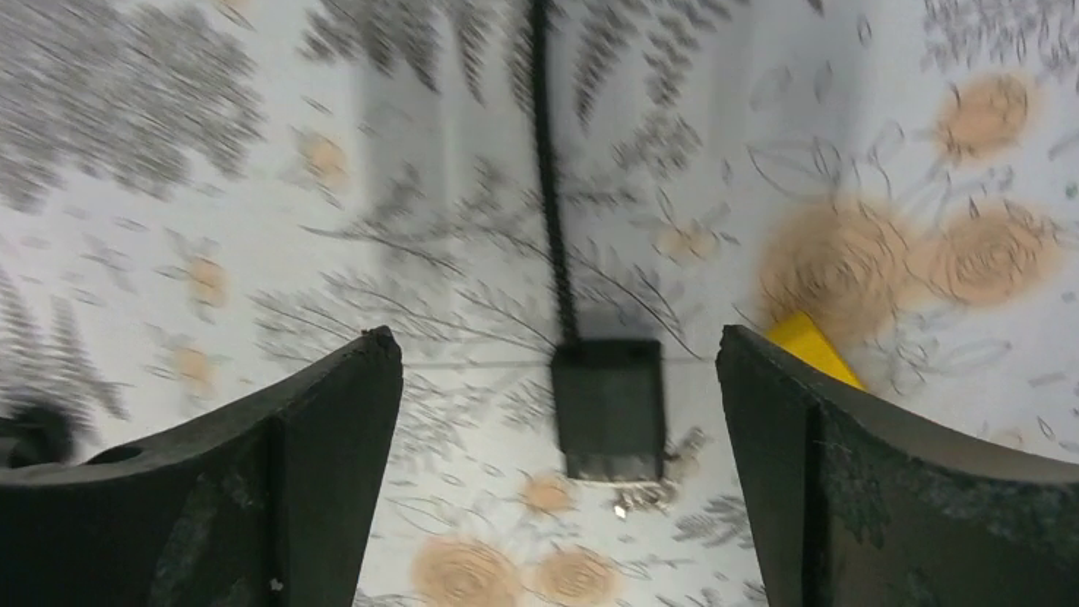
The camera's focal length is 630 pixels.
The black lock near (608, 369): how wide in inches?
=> 1.2 inches wide.
